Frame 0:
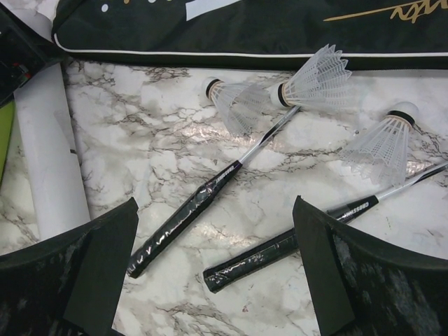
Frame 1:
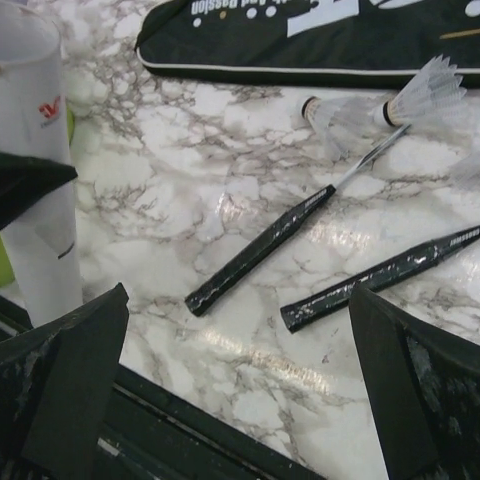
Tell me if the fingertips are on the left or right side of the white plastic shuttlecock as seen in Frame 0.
left
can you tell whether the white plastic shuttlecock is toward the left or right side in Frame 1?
right
